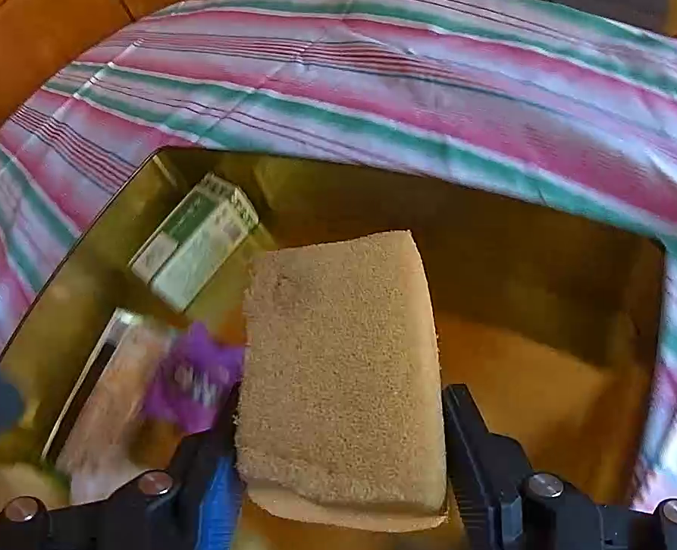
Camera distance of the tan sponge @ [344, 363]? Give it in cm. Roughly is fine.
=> 10
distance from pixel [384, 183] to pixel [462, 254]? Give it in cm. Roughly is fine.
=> 5
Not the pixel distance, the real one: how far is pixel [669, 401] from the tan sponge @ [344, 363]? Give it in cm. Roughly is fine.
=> 14
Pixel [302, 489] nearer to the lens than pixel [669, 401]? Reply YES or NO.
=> YES.
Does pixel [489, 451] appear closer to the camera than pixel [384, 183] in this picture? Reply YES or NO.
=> YES.
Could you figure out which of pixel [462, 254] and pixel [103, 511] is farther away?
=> pixel [462, 254]
